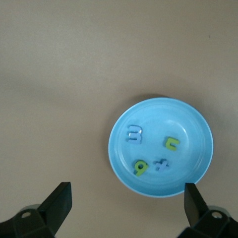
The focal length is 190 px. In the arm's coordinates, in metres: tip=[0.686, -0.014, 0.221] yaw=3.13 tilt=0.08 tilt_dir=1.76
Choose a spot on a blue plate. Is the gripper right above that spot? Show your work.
Blue plate: pixel (193, 129)
Spot straight below the gripper: (132, 134)
Gap right in the picture ≈ 0.118 m
Gap up in the picture ≈ 0.008 m
Picture right, in the arm's axes = (cos(yaw), sin(yaw)) = (cos(3.13), sin(3.13)) = (-1.000, 0.012)
Picture up, in the arm's axes = (-sin(yaw), cos(yaw)) = (-0.012, -1.000)
Move = gap right × picture right + gap up × picture up = 0.118 × (-1.000, 0.012) + 0.008 × (-0.012, -1.000) = (-0.118, -0.007) m
New position = tip + move = (0.686, -0.014) + (-0.118, -0.007) = (0.568, -0.021) m
Length of the move = √((-0.118)² + (-0.007)²) = 0.118 m
Lined up (within 0.02 m)? 0.118 ≥ 0.02, so no
